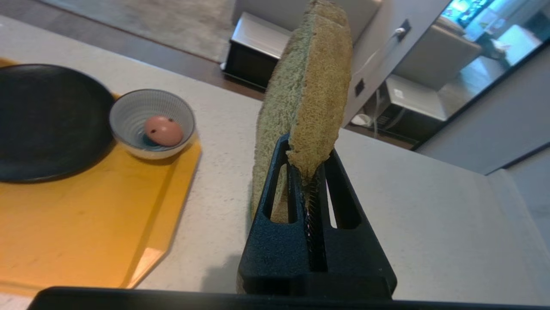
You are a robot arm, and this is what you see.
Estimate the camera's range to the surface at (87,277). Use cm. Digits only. 32.1
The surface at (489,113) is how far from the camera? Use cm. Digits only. 82.3
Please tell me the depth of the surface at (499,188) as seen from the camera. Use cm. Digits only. 70.5
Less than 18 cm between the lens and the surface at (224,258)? no
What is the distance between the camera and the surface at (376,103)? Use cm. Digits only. 188.6
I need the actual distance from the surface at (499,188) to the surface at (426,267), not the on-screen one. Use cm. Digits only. 37.9
